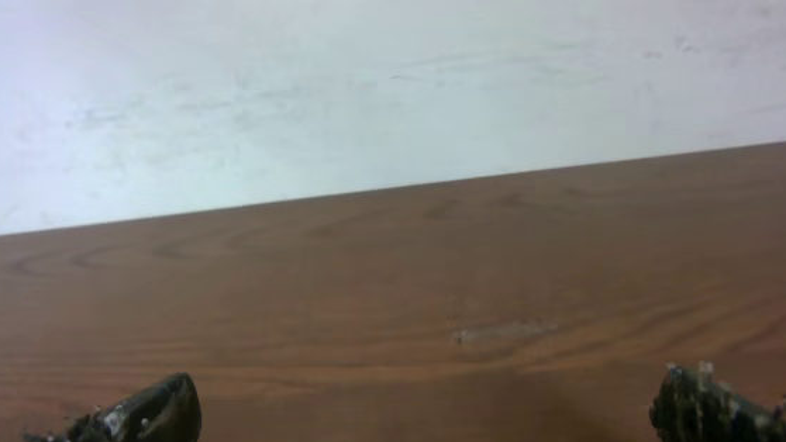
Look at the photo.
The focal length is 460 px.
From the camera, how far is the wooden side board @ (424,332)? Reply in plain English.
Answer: 35.9cm or so.
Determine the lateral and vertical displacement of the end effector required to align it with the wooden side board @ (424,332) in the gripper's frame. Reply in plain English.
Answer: Move 0.3cm to the right and 13.6cm down.
